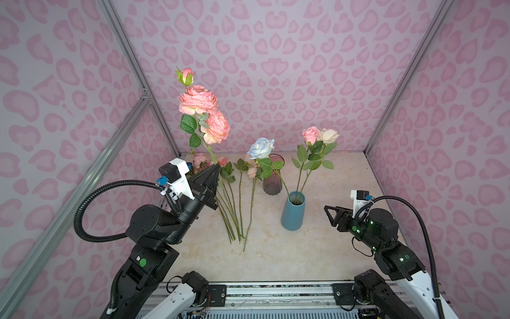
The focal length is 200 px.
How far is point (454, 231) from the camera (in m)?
0.721
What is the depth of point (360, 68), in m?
0.892
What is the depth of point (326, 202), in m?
1.008
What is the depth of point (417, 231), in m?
0.889
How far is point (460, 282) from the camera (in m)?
0.695
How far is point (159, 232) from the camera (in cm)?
37.1
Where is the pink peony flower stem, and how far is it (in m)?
(199, 158), 1.046 m
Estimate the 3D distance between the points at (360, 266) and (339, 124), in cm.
71.7
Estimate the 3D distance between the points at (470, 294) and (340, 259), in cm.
40.8
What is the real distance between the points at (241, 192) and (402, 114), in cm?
88.5
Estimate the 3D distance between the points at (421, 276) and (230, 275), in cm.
62.7
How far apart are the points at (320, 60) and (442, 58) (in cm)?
44.8
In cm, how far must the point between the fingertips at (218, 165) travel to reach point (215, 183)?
4.8
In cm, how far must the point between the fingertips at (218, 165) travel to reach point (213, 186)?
5.6
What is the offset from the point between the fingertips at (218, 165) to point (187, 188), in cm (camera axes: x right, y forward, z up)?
-4.8, -8.3, -5.2
